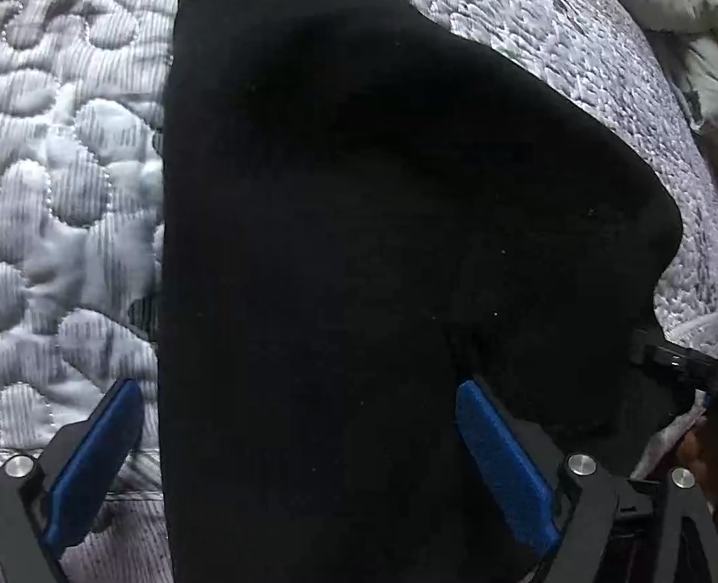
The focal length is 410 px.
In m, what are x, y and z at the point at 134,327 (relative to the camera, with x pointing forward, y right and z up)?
(0.101, -0.061, -0.011)

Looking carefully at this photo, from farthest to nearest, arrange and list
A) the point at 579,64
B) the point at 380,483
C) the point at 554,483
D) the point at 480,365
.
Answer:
the point at 579,64, the point at 480,365, the point at 380,483, the point at 554,483

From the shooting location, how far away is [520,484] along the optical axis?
0.260 feet

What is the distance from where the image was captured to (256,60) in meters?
0.111

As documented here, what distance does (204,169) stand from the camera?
107mm

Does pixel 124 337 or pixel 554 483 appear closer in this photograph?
pixel 554 483

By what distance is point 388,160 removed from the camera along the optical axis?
131 mm

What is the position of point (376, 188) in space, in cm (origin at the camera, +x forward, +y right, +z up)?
(12.9, 0.6, 3.3)

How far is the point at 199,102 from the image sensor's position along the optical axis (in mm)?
107

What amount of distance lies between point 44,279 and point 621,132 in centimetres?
44.3

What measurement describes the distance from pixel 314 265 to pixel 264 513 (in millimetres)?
73

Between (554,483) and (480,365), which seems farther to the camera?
(480,365)

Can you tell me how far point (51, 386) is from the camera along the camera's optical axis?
0.085 meters

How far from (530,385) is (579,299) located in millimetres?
42

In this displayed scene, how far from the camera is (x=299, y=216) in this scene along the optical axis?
0.117 metres

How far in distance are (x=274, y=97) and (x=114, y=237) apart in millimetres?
64

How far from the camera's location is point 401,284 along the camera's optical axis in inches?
5.14

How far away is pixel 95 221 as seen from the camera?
3.77 inches

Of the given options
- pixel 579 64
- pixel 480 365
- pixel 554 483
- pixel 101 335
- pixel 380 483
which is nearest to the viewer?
pixel 554 483

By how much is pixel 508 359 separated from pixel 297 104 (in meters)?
0.116

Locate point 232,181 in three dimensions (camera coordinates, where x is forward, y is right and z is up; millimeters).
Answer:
(110, -36, 31)

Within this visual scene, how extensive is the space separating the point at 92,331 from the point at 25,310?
2.1 centimetres

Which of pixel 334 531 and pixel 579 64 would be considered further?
pixel 579 64
